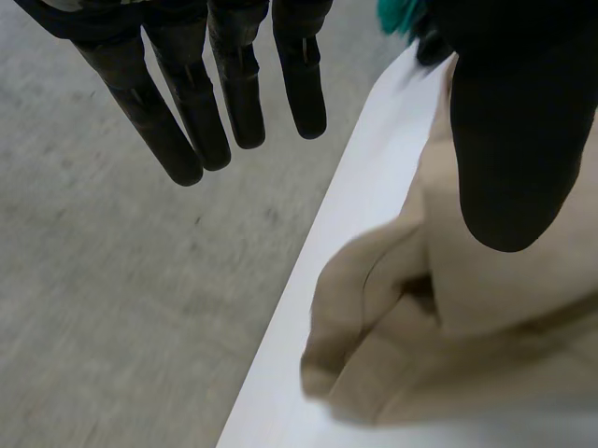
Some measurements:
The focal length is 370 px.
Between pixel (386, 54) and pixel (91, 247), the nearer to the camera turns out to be pixel (91, 247).
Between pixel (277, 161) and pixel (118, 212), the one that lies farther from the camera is pixel (277, 161).
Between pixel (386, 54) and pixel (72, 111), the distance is 0.66 m.
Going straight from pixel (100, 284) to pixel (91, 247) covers 0.05 m.
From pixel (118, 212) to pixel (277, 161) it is 0.28 m.
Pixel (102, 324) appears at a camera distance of 0.46 m.
